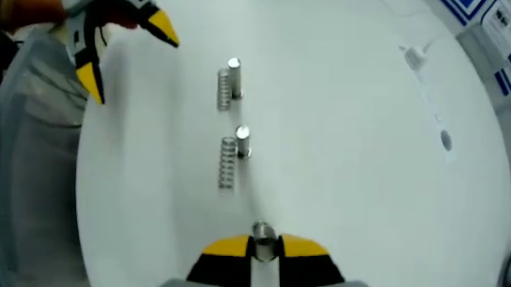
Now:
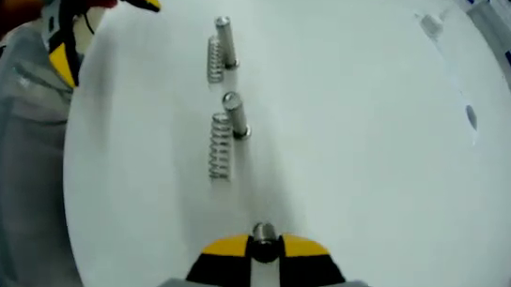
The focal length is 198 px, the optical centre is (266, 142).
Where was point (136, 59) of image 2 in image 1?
[150, 78]
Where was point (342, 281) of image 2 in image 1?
on the gripper
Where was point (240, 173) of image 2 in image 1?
[243, 186]
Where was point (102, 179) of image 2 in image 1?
[117, 185]
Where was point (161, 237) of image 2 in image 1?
[172, 237]
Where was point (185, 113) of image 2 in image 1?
[197, 134]
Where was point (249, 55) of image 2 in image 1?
[252, 87]
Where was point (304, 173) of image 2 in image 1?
[293, 188]
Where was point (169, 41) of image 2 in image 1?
[181, 65]
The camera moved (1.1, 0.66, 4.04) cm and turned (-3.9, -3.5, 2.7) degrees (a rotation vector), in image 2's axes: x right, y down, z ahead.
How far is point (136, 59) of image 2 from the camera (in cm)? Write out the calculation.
Match in image 1: (150, 78)
Lens distortion: too large to triangulate
Depth by eye ≈ 18.6 cm
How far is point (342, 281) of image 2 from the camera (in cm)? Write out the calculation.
Match in image 1: it moves with the camera, so can't triangulate
Depth by eye ≈ 5.5 cm
